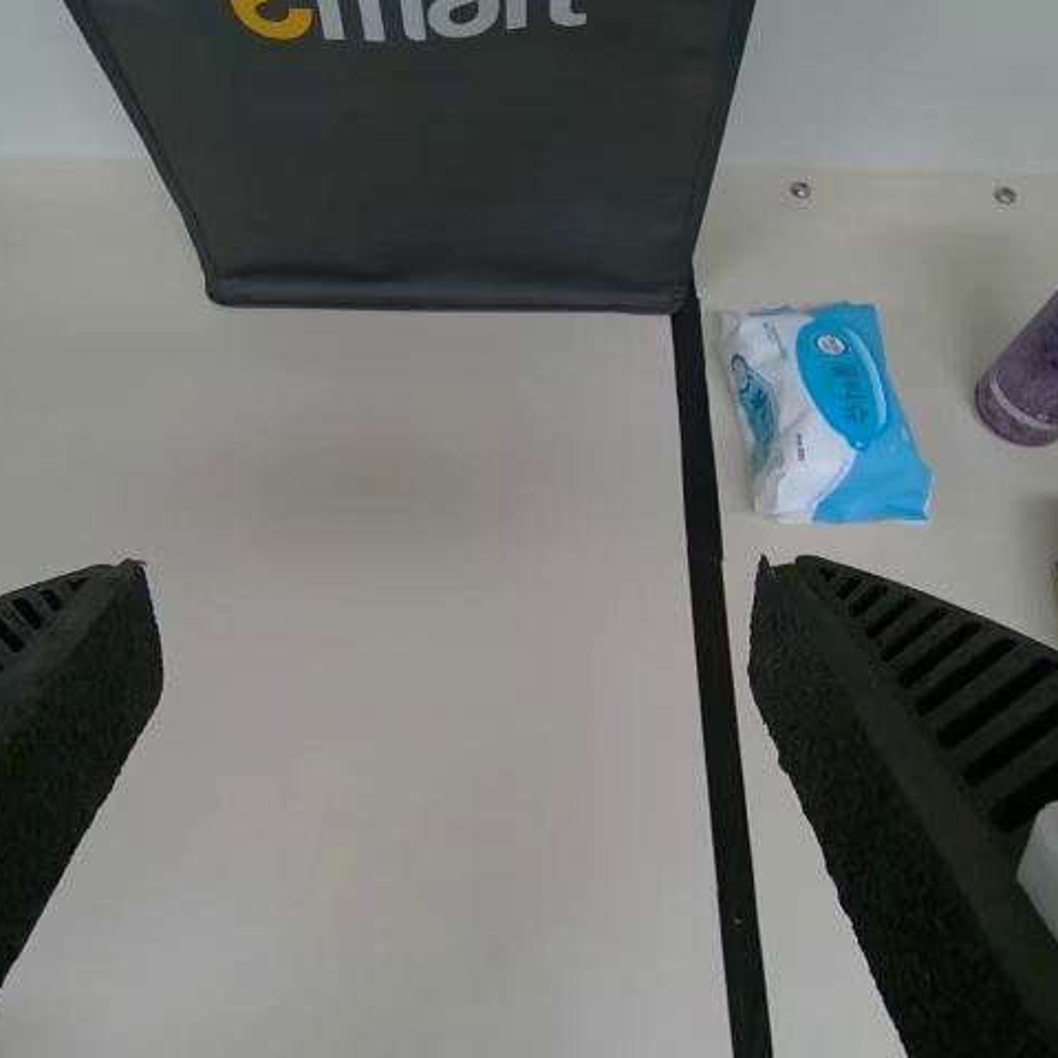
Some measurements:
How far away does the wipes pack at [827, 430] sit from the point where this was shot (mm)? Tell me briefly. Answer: Along the camera's viewing axis, the wipes pack at [827, 430] is 440 millimetres out.
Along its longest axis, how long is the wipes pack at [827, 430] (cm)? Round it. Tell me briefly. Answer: The length of the wipes pack at [827, 430] is about 12 centimetres.
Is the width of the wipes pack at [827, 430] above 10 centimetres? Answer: no
